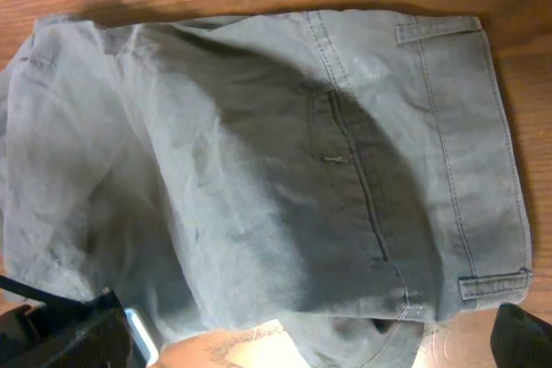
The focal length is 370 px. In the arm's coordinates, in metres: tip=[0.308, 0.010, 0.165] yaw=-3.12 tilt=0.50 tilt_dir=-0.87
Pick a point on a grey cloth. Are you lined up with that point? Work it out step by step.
Grey cloth: pixel (244, 168)
Spot straight below the gripper: (390, 240)
Error right in the picture ≈ -0.067 m
Error up in the picture ≈ 0.047 m
Picture right, in the arm's axes = (cos(yaw), sin(yaw)) = (cos(-3.12), sin(-3.12)) = (-1.000, -0.022)
Picture up, in the arm's axes = (-sin(yaw), cos(yaw)) = (0.022, -1.000)
Move = error right × picture right + error up × picture up = -0.067 × (-1.000, -0.022) + 0.047 × (0.022, -1.000) = (0.068, -0.046) m
New position = tip + move = (0.308, 0.010) + (0.068, -0.046) = (0.376, -0.036) m
Length of the move = √(0.068² + (-0.046)²) = 0.082 m
Lined up (within 0.02 m)? 0.082 ≥ 0.02, so no
